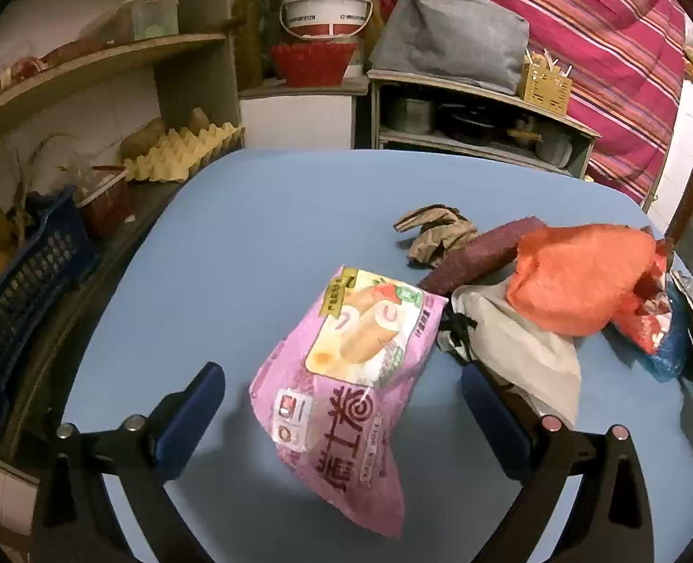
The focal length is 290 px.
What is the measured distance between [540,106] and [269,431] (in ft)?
3.269

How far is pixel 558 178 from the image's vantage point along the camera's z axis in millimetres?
315

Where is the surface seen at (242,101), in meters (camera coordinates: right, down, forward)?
(-0.277, -0.482, 0.628)

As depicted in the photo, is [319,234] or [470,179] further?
[470,179]

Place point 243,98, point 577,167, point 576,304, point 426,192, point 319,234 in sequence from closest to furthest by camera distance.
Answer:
1. point 576,304
2. point 319,234
3. point 426,192
4. point 243,98
5. point 577,167

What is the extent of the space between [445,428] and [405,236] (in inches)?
5.53

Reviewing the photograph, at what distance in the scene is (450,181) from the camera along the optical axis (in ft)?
0.904

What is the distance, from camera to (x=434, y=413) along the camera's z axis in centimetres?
12.4

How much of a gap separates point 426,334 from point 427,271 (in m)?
0.072

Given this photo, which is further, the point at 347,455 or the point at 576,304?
the point at 576,304

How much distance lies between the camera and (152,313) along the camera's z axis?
162mm

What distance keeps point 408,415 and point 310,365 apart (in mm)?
55

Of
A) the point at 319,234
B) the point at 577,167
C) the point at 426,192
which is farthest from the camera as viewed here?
the point at 577,167

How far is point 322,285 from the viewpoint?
17.9cm

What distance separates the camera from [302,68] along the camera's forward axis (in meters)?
0.596

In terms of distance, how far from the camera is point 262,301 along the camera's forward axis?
17.1cm

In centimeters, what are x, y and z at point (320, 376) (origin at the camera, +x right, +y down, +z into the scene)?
(-1.0, 3.6, 10.5)

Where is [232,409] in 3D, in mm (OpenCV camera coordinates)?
(-56, 63, 124)

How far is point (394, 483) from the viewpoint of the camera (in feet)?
0.284

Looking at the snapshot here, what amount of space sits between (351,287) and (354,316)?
0.062 feet

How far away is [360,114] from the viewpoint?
0.747m

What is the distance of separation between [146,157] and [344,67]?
0.565 metres

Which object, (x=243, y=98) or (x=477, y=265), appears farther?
(x=243, y=98)
